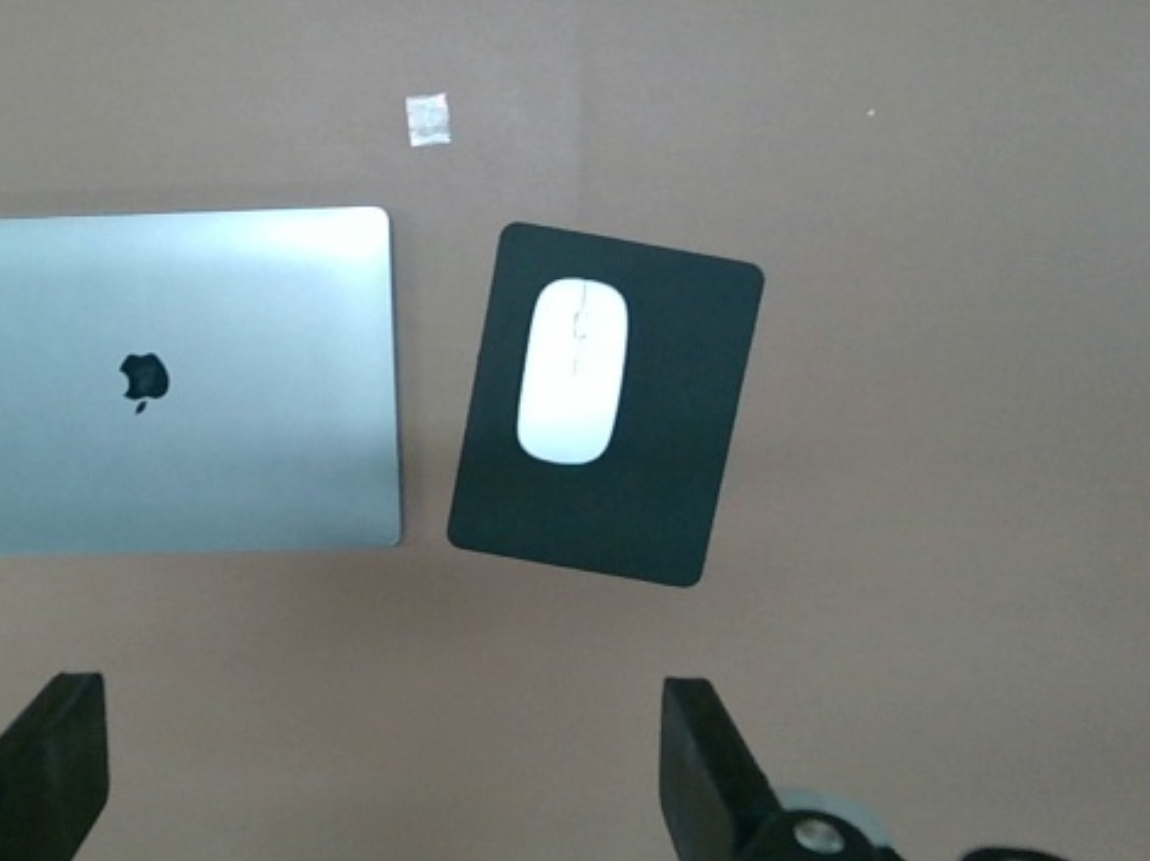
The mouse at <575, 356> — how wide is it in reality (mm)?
Approximately 58 millimeters.
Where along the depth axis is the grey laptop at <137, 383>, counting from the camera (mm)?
About 577 millimeters.
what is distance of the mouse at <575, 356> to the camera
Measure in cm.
Looks like 58.0 centimeters.
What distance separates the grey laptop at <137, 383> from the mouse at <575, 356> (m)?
About 0.269 meters, straight-line.
